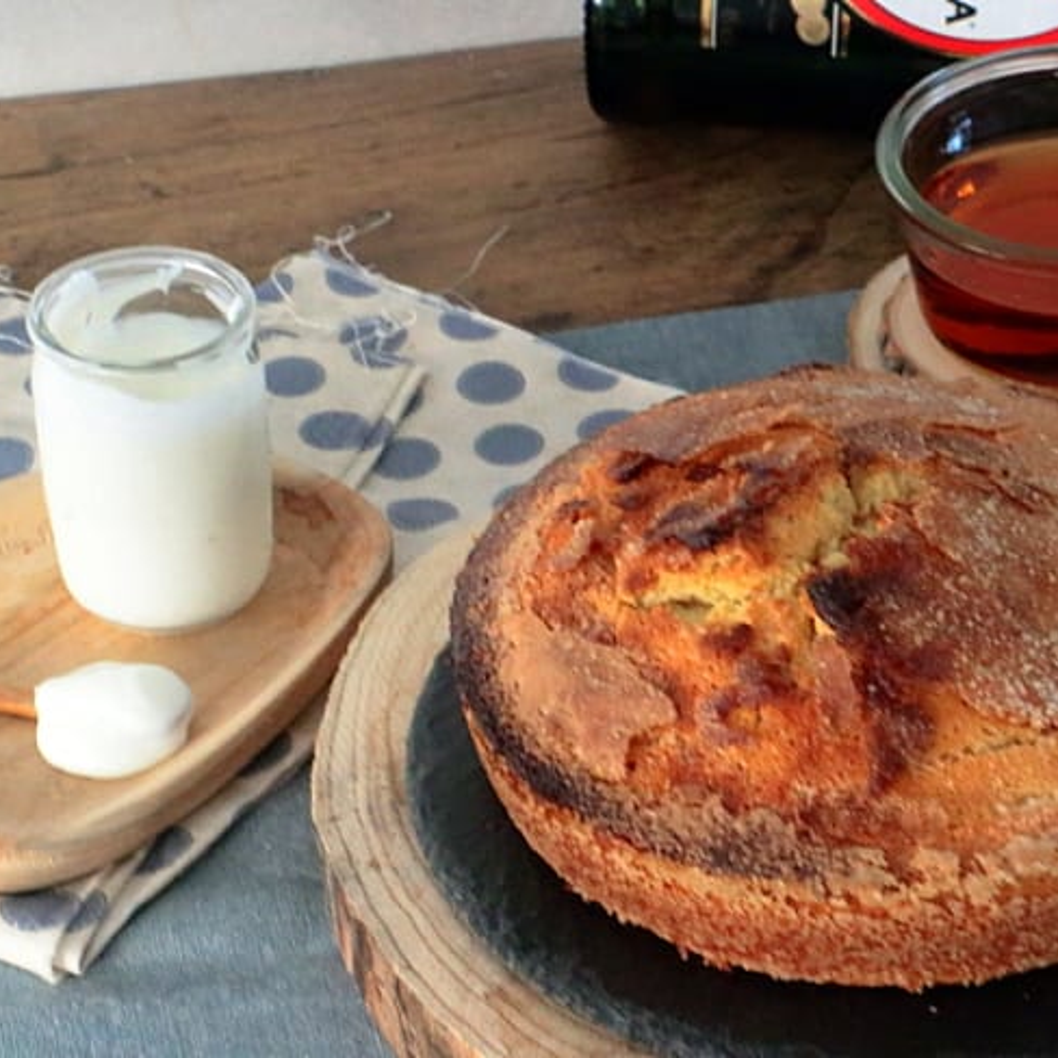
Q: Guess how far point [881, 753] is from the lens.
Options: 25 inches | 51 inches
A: 25 inches
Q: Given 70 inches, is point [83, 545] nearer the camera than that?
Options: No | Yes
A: Yes
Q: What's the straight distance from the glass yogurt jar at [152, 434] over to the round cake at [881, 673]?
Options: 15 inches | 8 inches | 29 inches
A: 8 inches
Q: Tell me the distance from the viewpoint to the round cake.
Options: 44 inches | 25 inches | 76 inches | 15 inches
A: 25 inches
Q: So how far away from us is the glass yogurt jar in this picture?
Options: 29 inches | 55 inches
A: 29 inches
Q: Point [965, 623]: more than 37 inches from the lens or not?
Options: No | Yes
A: No
